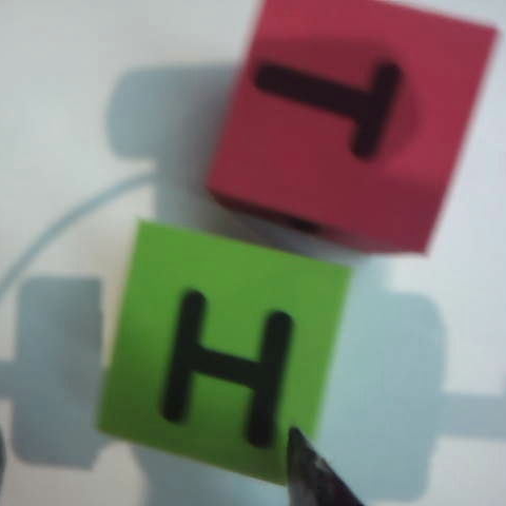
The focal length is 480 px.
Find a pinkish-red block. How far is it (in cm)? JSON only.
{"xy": [351, 120], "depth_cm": 10.7}
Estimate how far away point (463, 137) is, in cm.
10.3
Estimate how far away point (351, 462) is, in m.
0.155
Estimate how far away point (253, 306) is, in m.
0.111
